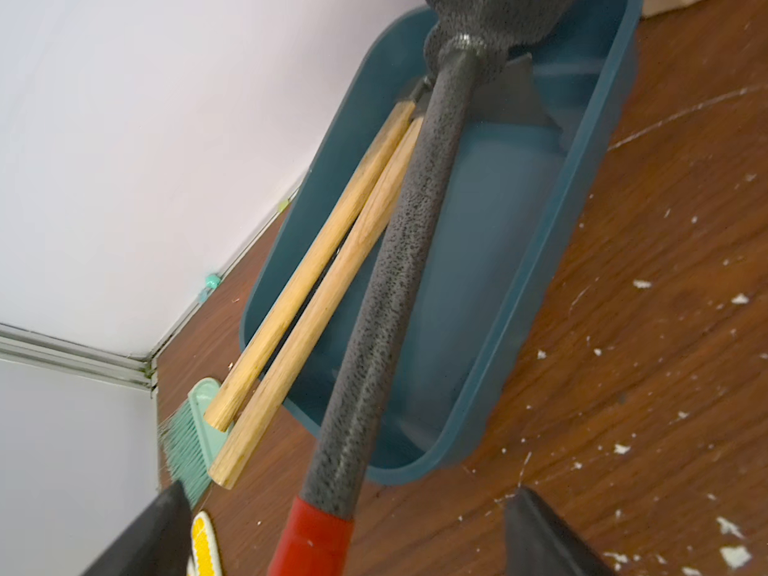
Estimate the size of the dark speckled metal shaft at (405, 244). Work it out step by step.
True size ≈ 21.3 cm
Endpoints: (324, 511), (467, 46)
Apparent size = sqrt((467 - 324)^2 + (511 - 46)^2) = 486 px
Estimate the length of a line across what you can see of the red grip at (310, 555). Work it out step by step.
True size ≈ 2.3 cm
Endpoints: (277, 546), (344, 564)
Apparent size = sqrt((344 - 277)^2 + (564 - 546)^2) = 69 px
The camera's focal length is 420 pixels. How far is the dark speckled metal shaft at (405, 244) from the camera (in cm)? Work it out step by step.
Depth = focal length * true size / apparent size = 420 * 21.3 / 486 = 18.4 cm
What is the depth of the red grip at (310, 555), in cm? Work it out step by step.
Depth = focal length * true size / apparent size = 420 * 2.3 / 69 = 14.0 cm
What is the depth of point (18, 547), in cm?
43.6
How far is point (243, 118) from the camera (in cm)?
51.1
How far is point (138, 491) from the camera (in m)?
0.561
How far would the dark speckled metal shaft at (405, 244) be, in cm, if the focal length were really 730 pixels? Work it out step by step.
Depth = focal length * true size / apparent size = 730 * 21.3 / 486 = 32.0 cm
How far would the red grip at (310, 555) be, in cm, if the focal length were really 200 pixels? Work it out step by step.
Depth = focal length * true size / apparent size = 200 * 2.3 / 69 = 6.7 cm
